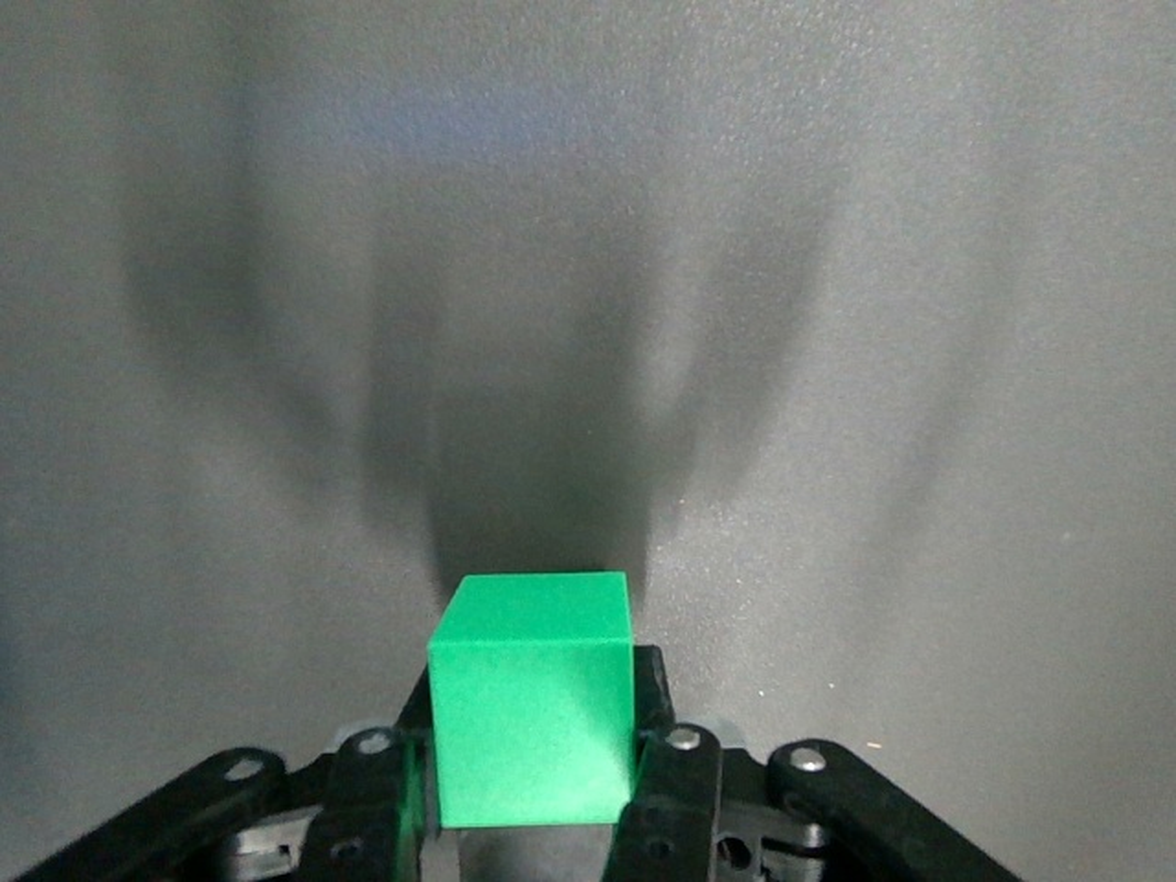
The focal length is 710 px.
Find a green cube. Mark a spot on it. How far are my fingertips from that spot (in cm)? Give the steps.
Where the fingertips would meet: pixel (549, 718), depth ≈ 16.4 cm
Green cube: pixel (528, 651), depth ≈ 12.4 cm
Forward = object depth − fingertip depth = 12.4 − 16.4 = -4.0 cm
Right of the fingertips ≈ -0.1 cm
Down from the fingertips ≈ -2.7 cm
Total distance = √(forward² + right² + down²) = √((-4.0)² + (-0.1)² + (-2.7)²) = 4.8 cm
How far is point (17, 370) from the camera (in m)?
0.157
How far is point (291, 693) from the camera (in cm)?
18.9
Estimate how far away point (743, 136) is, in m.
0.139
